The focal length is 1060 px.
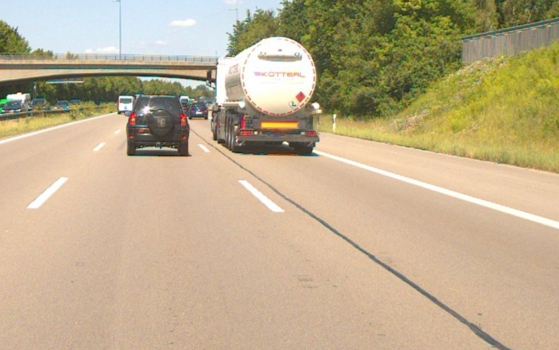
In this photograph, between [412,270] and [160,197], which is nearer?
[412,270]

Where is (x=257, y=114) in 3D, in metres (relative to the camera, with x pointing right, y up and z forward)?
(-0.67, 1.72, 31.78)

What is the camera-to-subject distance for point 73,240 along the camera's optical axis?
11.5 meters

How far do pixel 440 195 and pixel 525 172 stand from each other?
323 inches

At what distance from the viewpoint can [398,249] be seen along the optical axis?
1167 centimetres

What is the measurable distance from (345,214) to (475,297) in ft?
21.0

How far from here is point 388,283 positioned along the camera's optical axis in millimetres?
9385

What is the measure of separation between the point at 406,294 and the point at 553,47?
42841 mm

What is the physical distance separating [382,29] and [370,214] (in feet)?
190

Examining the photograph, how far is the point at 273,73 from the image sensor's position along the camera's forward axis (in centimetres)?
3076

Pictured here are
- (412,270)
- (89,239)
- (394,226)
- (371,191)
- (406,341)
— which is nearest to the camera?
(406,341)

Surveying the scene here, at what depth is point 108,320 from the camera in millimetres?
7418

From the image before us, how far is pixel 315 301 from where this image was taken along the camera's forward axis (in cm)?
839

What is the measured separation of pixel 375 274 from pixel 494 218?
561cm

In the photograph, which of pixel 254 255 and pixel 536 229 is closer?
pixel 254 255

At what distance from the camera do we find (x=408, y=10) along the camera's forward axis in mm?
70042

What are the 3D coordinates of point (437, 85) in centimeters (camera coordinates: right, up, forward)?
(915, 498, 6294)

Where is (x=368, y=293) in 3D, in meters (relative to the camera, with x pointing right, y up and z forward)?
(0.73, -0.92, 8.94)

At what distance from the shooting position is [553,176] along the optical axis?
25041mm

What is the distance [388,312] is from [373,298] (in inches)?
25.4

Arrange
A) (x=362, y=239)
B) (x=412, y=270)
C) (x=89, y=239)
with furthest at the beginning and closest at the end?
(x=362, y=239)
(x=89, y=239)
(x=412, y=270)

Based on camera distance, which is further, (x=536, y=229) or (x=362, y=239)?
(x=536, y=229)

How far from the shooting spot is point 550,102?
140ft
